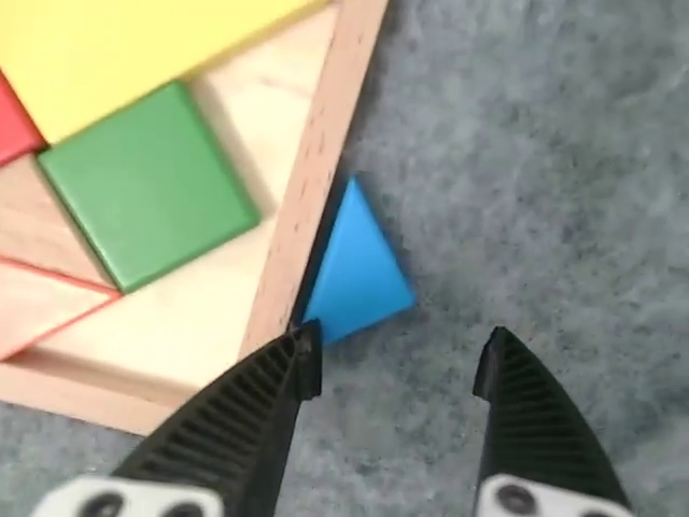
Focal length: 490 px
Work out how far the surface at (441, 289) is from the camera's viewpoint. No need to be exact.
13 cm.
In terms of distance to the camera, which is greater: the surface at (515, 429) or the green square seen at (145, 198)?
The green square seen at (145, 198).
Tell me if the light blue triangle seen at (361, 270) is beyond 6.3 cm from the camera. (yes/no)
Yes.
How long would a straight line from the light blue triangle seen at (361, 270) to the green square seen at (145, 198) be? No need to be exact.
5 cm.
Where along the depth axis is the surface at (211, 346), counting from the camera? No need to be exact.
12 cm.
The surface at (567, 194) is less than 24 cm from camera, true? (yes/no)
Yes.
